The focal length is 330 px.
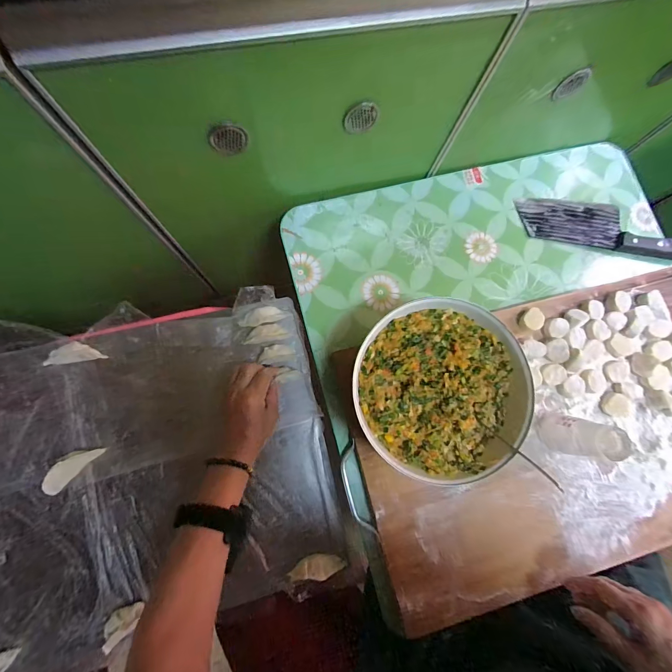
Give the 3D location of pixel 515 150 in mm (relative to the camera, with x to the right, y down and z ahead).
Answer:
(423, -438, 768)

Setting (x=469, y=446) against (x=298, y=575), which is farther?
(x=298, y=575)

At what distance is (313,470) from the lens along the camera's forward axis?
467mm

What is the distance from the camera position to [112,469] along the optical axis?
0.442 meters

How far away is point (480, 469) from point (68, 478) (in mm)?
517

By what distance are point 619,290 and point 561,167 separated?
22.7 centimetres

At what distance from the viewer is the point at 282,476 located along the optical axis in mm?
464

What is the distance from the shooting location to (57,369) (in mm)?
451

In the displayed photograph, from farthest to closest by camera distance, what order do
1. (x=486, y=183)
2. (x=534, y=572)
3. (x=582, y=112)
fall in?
(x=582, y=112) → (x=486, y=183) → (x=534, y=572)

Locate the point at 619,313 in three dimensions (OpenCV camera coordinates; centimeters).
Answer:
(41.0, -3.3, 47.1)

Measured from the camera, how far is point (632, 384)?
455 mm

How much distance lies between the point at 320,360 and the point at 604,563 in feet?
1.480

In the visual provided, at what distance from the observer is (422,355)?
367 millimetres

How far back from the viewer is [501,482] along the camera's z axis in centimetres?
42.9

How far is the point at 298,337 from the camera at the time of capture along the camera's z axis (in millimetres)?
494

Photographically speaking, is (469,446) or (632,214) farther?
(632,214)

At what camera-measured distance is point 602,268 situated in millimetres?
525

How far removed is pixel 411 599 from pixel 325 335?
0.345m

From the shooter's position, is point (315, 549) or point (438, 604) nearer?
point (438, 604)

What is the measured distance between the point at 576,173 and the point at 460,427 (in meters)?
0.495

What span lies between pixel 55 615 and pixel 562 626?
60.7 centimetres

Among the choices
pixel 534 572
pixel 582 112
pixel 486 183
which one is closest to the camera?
pixel 534 572

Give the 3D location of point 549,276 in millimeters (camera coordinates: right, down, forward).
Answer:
(333, -93, 508)
